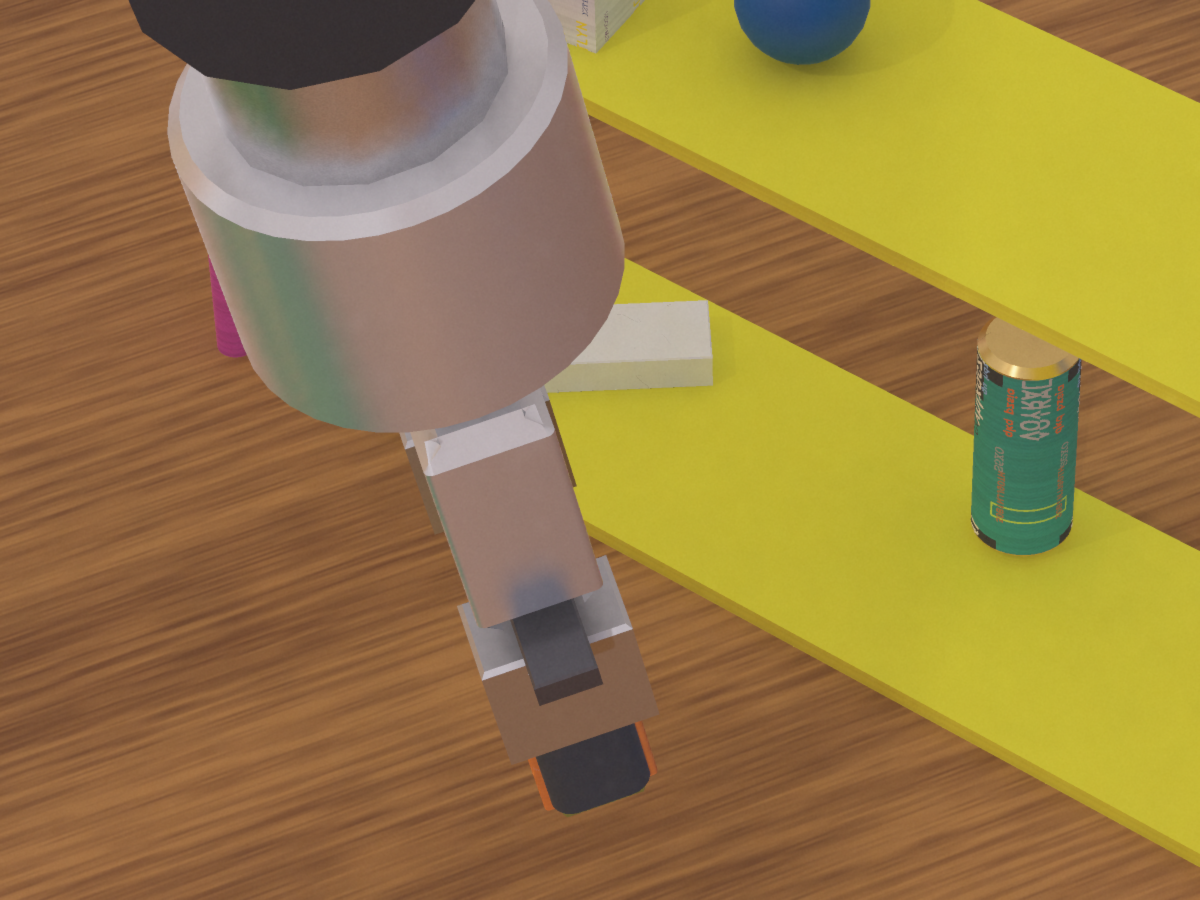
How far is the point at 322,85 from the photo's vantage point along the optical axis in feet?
2.951

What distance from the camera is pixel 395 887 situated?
2.561 m

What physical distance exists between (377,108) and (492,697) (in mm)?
142

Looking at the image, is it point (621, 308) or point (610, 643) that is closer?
point (610, 643)

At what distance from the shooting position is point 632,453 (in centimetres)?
276.5

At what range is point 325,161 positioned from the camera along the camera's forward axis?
0.914m

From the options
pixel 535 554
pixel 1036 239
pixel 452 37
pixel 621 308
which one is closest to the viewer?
pixel 452 37

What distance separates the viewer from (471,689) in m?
2.657

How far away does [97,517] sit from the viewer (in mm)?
2753

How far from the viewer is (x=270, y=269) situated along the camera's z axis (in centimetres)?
92.7

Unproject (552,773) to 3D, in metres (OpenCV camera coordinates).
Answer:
(-0.009, 0.064, 1.036)

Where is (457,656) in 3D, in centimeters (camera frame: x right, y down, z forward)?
(-7.3, 10.6, 267.4)

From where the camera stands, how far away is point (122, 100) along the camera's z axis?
300.0 cm

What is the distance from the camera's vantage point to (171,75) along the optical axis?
3015 mm

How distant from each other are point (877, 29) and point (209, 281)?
1.632 ft

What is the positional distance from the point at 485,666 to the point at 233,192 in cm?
12.0

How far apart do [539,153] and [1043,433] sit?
173.2 centimetres

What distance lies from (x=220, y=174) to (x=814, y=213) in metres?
1.543

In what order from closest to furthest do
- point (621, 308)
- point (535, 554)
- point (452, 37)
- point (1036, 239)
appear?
point (452, 37) < point (535, 554) < point (1036, 239) < point (621, 308)

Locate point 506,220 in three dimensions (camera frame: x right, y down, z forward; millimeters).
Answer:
(-17, -41, 922)

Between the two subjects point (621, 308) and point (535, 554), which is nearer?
point (535, 554)

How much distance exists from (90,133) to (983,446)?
0.611 meters
